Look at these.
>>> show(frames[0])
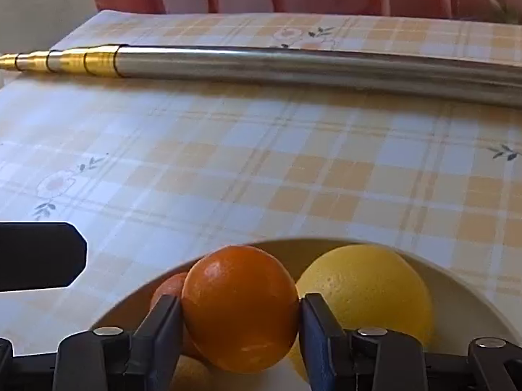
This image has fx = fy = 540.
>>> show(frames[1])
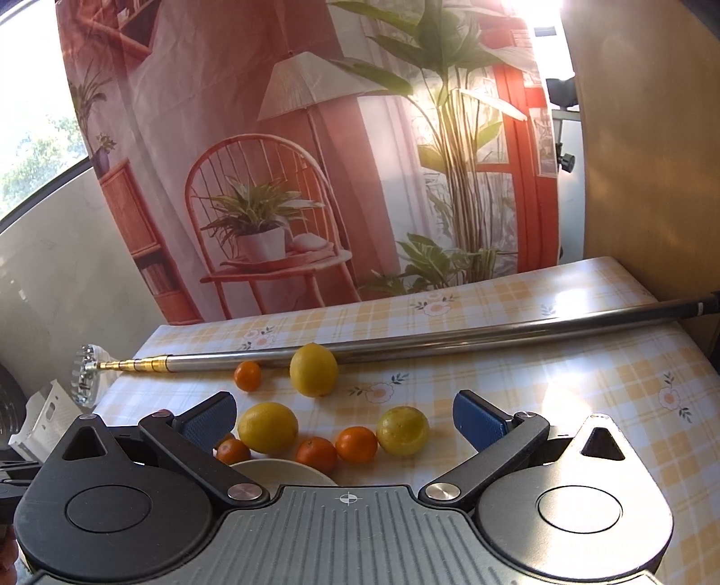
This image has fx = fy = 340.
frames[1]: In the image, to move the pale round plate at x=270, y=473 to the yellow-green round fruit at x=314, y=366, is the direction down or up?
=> up
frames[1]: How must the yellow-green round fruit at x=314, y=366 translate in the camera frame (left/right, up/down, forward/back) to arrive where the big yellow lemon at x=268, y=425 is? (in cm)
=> left by 3.9, down by 5.0, back by 5.5
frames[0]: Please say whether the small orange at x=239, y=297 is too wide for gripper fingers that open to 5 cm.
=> No
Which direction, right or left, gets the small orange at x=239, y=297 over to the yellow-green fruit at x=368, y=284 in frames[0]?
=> right
